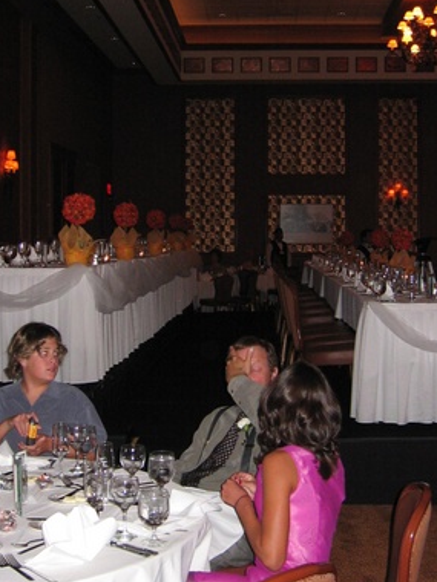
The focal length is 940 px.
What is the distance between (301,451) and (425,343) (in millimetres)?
3456

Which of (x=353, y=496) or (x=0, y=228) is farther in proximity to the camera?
(x=0, y=228)

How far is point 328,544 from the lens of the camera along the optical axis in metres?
2.79

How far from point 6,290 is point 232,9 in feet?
36.2

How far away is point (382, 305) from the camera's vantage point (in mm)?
6078

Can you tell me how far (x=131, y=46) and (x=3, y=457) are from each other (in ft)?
39.7

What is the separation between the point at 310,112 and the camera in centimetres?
1808

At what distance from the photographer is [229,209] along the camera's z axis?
1819 cm

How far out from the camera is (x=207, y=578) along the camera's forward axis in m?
2.67

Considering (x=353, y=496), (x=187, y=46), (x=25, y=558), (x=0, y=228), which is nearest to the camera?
(x=25, y=558)

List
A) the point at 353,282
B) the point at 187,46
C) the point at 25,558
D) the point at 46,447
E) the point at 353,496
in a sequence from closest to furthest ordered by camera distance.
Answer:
the point at 25,558, the point at 46,447, the point at 353,496, the point at 353,282, the point at 187,46

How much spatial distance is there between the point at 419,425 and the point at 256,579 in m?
3.54

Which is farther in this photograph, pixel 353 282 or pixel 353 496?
pixel 353 282

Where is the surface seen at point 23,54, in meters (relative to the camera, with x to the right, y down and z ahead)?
(-2.52, -3.06, 11.92)

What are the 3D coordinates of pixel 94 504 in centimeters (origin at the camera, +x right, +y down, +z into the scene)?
(-35, 61, 271)

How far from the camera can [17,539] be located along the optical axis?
2497mm

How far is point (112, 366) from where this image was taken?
694 centimetres

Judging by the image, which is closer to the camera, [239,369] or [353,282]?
[239,369]

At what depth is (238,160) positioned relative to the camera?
59.4ft

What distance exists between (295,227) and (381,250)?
5160 mm

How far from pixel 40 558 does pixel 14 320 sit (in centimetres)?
401

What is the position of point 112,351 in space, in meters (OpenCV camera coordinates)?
(-0.77, 0.44, 6.82)

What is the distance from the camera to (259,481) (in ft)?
8.83
